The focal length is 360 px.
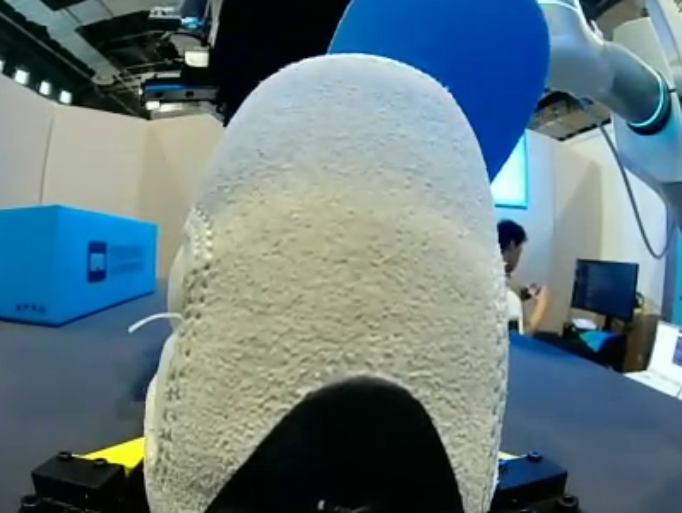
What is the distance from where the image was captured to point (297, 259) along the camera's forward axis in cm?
6.0

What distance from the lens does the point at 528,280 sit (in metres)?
2.265

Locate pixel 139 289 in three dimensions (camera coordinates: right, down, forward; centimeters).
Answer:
(-36.2, 5.2, 58.1)

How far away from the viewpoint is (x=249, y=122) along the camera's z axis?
0.067 metres

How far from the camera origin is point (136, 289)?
1.848 feet

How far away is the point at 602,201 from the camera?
8.276ft

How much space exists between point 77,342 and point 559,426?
415 mm

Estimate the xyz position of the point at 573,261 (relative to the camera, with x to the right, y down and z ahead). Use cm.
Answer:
(179.1, -1.6, 237.9)

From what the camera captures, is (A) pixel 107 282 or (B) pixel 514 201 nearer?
(A) pixel 107 282

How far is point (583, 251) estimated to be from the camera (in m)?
2.415

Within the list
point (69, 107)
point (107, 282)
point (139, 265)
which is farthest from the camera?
point (69, 107)

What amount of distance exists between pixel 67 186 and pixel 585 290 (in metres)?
3.745

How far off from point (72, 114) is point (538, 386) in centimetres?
289.1

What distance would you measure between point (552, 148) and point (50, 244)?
9.595ft

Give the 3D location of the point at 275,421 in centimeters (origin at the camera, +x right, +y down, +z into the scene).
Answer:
(-1.0, 2.5, 5.2)

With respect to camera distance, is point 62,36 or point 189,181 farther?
point 62,36

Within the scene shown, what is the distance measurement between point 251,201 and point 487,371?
0.170ft

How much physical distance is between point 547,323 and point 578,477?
261.2 centimetres

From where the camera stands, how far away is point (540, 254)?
7.521ft

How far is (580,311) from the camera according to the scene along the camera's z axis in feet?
7.535

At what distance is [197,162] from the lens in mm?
2491

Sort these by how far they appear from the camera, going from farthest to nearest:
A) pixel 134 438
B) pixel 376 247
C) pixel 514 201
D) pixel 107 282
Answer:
pixel 514 201, pixel 107 282, pixel 134 438, pixel 376 247

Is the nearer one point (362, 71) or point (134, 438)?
point (362, 71)
